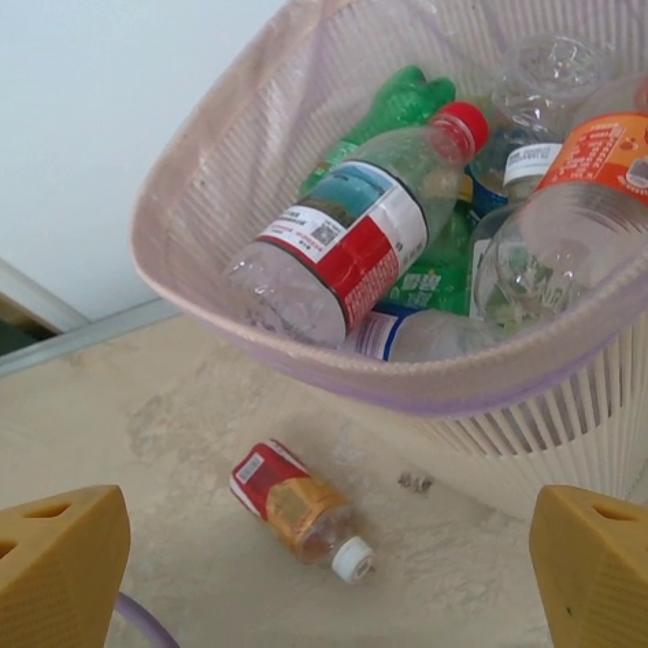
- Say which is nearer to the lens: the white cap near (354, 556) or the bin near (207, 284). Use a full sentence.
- From the camera's viewpoint, the closer of the white cap near (354, 556) and the bin near (207, 284) is the bin.
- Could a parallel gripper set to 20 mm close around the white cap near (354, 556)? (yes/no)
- no
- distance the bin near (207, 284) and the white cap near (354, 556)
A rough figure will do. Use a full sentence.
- Between the bin near (207, 284) and the white cap near (354, 556), the distance is 24 cm.
